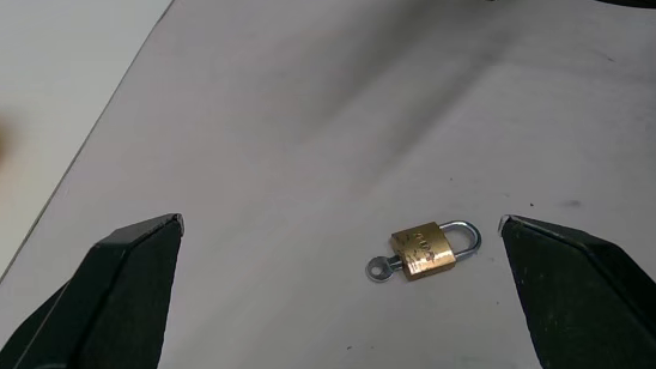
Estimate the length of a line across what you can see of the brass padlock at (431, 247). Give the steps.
True size ≈ 5.7 cm
Endpoints: (366, 268), (479, 233)
Apparent size = √((479 − 366)² + (268 − 233)²) = 118 px
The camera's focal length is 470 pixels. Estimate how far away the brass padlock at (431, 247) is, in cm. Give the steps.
Distance = focal length × true size / apparent size = 470 × 5.7 / 118 = 22.7 cm
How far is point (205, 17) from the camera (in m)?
0.345
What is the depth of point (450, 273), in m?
0.216
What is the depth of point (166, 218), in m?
0.097
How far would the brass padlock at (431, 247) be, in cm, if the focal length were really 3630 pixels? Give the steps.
Distance = focal length × true size / apparent size = 3630 × 5.7 / 118 = 175.3 cm
